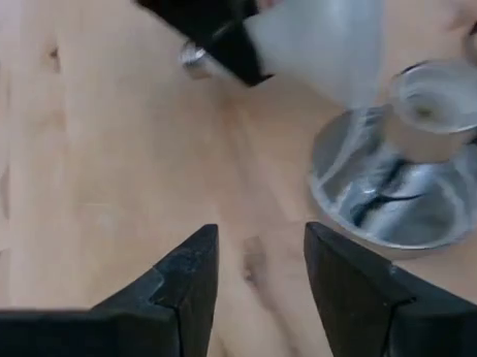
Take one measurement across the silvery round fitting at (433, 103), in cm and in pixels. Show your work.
True size ≈ 4.1 cm
Edges: (403, 73), (470, 140)
Size in pixels = √((470 − 403)² + (140 − 73)²) = 95 px
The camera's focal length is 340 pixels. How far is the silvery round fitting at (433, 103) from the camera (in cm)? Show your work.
Depth = focal length × true size ÷ size in pixels = 340 × 4.1 ÷ 95 = 14.7 cm
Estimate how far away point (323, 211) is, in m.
0.194
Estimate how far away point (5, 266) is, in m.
0.202
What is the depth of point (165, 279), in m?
0.068
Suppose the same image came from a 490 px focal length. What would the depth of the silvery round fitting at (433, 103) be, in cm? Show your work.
Depth = focal length × true size ÷ size in pixels = 490 × 4.1 ÷ 95 = 21.1 cm
